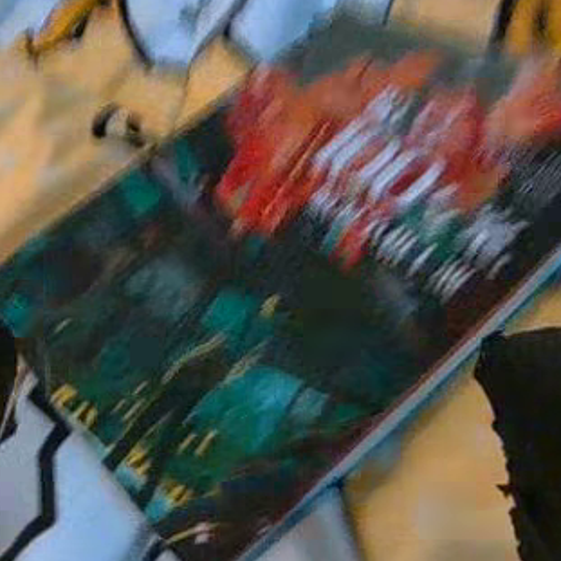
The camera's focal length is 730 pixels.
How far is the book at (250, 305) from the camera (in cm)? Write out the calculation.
True size ≈ 18.6 cm
Edge pixels: (90, 440), (539, 65)
Size in the image = √((539 - 90)² + (440 - 65)²) = 585 px
Depth = focal length · true size / size in the image = 730 · 18.6 / 585 = 23.2 cm
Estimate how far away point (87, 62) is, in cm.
35.8
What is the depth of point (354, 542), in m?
0.188
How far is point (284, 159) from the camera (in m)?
0.256
